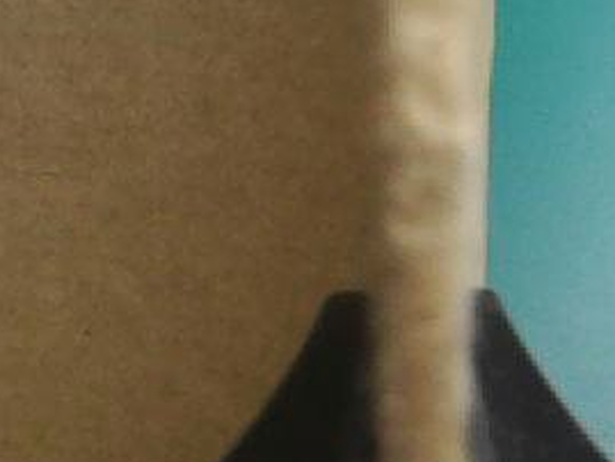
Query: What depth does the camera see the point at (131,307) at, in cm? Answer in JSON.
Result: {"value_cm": 17.7}
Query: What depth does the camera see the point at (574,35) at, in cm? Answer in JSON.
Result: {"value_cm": 55.6}
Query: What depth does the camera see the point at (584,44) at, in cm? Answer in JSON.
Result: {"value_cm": 55.2}
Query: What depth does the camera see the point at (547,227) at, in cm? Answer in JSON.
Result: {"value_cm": 51.6}
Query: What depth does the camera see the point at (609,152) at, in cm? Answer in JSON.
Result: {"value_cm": 52.5}
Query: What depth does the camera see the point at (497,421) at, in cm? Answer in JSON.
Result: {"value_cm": 9.3}
